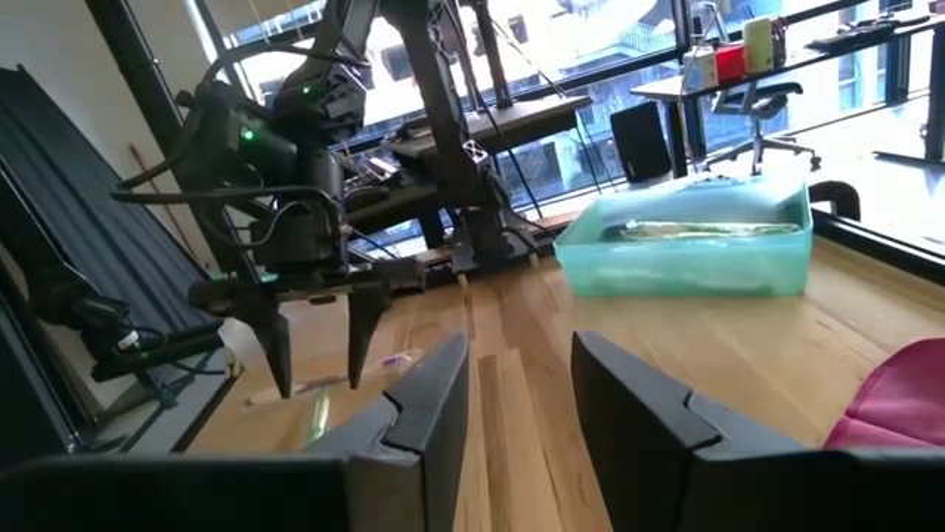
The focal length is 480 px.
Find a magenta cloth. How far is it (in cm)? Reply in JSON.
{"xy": [894, 415], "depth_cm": 30.1}
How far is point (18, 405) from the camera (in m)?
2.093
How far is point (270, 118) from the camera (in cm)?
38.6
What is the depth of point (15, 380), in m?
2.081
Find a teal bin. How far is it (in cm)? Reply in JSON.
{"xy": [753, 266], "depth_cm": 45.2}
